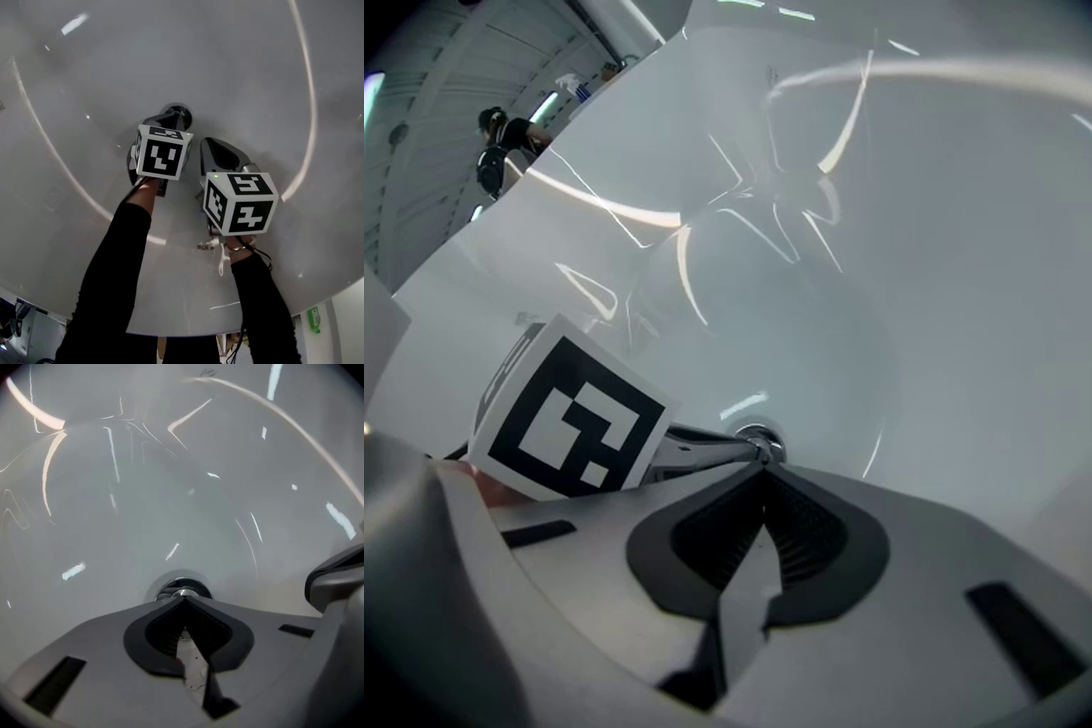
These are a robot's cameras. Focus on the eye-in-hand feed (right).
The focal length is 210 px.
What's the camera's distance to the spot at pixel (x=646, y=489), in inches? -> 3
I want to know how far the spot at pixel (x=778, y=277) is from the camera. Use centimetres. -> 26
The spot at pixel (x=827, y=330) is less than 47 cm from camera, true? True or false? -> True.
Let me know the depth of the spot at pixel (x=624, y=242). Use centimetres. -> 58
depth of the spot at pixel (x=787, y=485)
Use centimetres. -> 8
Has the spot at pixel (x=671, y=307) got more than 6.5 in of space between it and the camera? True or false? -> True.
